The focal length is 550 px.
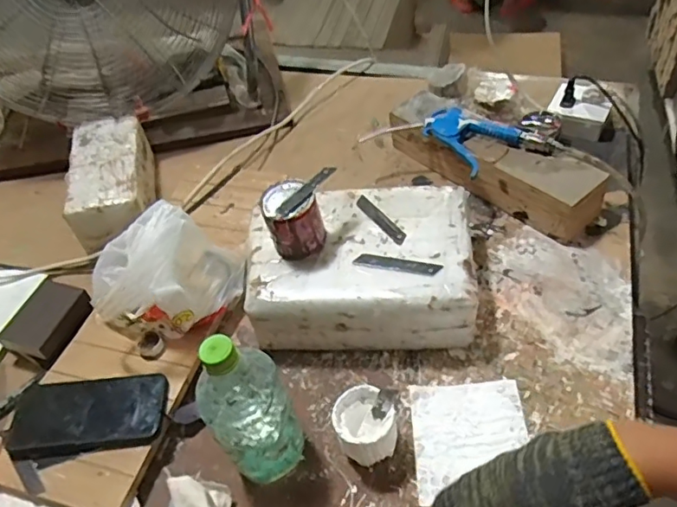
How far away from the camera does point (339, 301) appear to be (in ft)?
2.012

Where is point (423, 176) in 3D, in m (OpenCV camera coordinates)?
(0.136, -0.122, 0.876)

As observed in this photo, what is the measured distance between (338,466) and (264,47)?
85.9cm

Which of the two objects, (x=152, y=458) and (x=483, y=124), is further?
(x=483, y=124)

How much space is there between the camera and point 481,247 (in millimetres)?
749

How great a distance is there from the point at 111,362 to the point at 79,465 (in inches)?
4.84

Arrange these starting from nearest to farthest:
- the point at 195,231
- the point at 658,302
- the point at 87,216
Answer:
the point at 195,231 → the point at 87,216 → the point at 658,302

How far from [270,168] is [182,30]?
0.424 meters

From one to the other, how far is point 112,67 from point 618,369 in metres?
0.925

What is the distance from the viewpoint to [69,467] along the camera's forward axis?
0.595m

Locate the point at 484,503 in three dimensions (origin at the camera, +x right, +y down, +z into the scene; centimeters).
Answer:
(10.0, 17.2, 37.8)

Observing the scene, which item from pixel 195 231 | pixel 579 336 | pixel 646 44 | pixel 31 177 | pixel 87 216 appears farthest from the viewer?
pixel 646 44

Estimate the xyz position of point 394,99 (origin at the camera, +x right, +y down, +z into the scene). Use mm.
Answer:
(99, -274, 977)

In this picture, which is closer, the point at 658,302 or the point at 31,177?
the point at 31,177

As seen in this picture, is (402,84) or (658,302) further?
(658,302)

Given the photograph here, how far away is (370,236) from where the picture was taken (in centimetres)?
66.4

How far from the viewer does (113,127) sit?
89.6 centimetres

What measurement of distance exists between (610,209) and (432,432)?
1.320ft

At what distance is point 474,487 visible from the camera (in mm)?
393

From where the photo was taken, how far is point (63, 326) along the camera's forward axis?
720mm

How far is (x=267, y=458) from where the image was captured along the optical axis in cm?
54.1

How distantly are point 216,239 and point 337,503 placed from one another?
397 mm

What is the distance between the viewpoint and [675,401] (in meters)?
1.361
